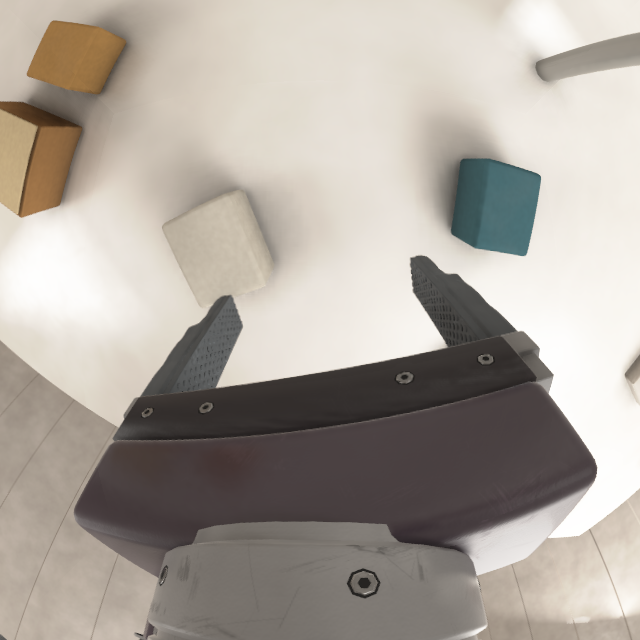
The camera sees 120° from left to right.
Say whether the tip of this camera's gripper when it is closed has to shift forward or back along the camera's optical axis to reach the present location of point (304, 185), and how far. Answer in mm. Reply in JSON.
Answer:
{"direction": "forward", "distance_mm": 47}

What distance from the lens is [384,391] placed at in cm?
6.6

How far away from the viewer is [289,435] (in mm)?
59

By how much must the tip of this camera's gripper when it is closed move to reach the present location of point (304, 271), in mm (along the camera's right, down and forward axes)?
(-15, -26, 82)

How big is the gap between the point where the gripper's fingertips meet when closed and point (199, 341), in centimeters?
8.1

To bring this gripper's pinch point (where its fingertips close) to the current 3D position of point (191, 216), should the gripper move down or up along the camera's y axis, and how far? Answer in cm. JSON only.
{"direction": "up", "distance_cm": 5.7}

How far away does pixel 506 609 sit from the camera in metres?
1.091

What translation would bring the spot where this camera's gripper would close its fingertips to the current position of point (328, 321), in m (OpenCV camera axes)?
(0.007, 0.018, 0.106)

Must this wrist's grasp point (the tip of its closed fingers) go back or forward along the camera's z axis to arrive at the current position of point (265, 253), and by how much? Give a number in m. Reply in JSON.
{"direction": "forward", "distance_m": 0.057}

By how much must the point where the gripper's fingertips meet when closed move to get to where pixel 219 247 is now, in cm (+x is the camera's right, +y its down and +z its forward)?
(-7.4, -3.5, 2.2)

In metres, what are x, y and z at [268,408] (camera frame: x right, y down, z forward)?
(-0.012, 0.021, 0.069)

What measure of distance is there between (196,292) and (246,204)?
80 mm

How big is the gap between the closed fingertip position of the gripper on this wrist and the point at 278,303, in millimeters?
105

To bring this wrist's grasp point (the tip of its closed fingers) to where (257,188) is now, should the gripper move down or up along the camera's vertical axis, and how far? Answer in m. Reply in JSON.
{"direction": "up", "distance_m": 0.092}

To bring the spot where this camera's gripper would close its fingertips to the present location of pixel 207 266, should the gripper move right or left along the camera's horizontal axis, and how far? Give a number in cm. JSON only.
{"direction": "left", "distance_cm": 8.5}

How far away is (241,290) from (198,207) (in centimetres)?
7.0

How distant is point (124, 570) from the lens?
826 millimetres

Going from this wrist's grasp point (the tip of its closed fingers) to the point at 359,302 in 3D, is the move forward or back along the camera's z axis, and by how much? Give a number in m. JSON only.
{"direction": "forward", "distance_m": 0.096}

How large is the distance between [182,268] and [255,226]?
67mm

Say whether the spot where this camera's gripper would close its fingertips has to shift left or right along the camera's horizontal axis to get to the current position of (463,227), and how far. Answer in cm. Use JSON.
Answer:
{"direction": "right", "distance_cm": 11.4}
